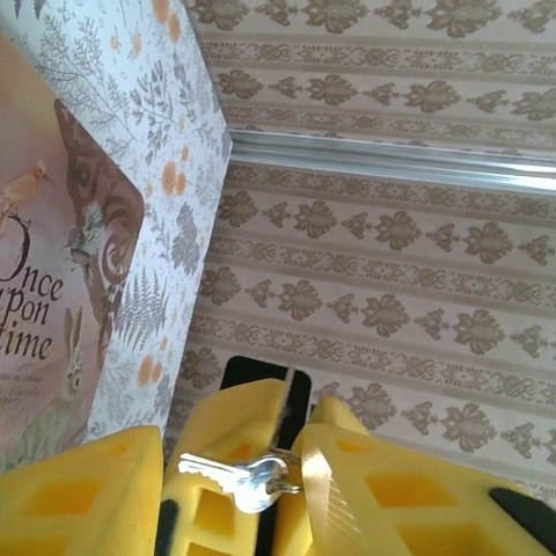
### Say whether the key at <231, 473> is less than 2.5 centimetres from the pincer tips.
Yep.

